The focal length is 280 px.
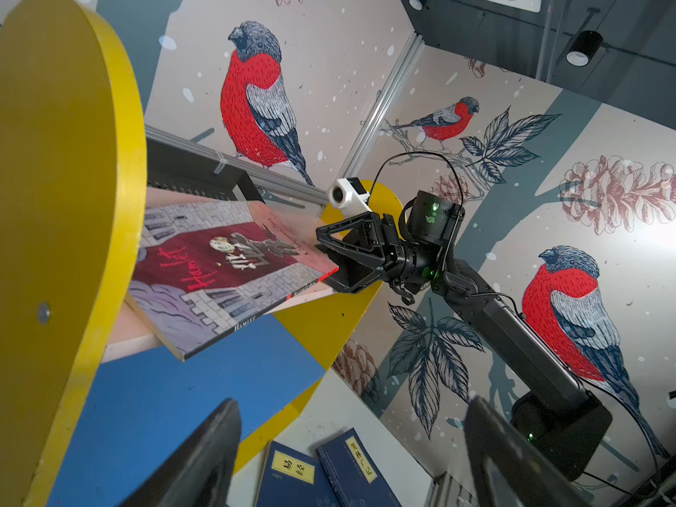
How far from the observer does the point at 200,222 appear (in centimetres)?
28.5

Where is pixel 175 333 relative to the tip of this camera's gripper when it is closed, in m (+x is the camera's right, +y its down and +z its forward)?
(-0.101, -0.004, 0.082)

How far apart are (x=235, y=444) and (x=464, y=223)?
2.537ft

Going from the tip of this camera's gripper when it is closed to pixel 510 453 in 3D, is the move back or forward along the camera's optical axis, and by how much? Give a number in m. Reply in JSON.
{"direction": "back", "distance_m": 0.027}

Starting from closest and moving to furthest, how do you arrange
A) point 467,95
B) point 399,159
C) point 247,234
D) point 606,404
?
point 247,234 → point 606,404 → point 467,95 → point 399,159

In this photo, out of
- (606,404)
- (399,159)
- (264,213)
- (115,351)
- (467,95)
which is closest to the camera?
(115,351)

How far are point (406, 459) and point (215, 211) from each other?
78.5cm

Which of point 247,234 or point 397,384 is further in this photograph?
point 397,384

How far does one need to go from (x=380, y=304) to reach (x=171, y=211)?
0.711 metres

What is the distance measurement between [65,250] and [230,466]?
5.17 inches

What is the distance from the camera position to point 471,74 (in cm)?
74.7

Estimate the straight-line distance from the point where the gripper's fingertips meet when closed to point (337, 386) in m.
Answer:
0.827

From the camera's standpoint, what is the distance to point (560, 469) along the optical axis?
363 millimetres

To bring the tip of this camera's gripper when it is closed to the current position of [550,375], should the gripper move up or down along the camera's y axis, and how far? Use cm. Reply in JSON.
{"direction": "down", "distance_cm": 10.2}

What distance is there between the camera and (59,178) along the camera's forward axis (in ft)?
0.492

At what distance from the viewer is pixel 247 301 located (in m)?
0.237

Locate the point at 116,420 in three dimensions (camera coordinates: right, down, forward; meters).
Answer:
(-0.277, 0.196, 0.377)

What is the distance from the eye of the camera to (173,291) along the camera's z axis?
20.1cm

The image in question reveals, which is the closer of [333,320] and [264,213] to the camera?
[264,213]

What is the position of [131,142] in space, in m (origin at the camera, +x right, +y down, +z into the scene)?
(-0.092, -0.046, 0.131)

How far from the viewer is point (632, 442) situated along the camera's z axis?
0.602m

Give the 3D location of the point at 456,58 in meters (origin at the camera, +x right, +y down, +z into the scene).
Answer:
(0.333, -0.512, 0.772)

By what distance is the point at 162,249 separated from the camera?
226mm

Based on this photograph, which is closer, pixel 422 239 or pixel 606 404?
pixel 422 239

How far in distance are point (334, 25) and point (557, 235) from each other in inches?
27.23

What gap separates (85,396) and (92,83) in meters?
0.150

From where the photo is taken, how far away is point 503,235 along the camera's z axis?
27.81 inches
